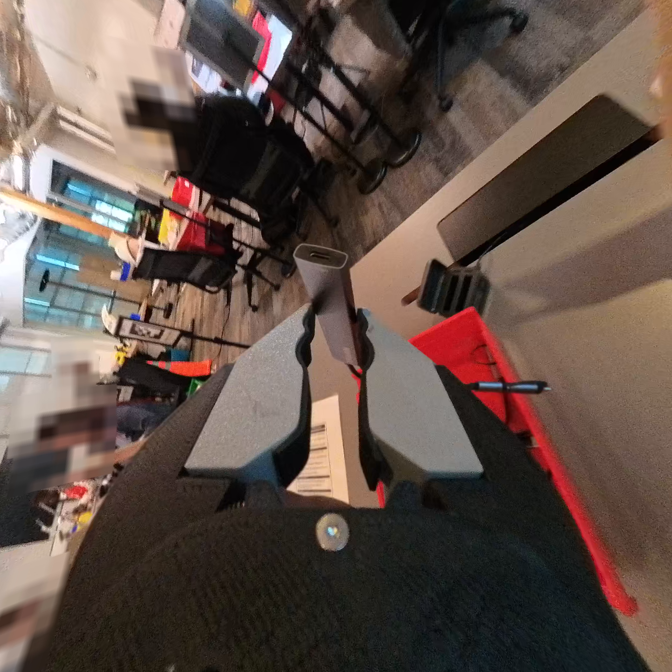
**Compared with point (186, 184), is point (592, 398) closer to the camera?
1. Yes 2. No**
1.

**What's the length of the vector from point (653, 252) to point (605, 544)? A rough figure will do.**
0.3 metres

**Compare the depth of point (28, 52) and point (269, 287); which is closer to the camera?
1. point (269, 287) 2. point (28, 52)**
1.

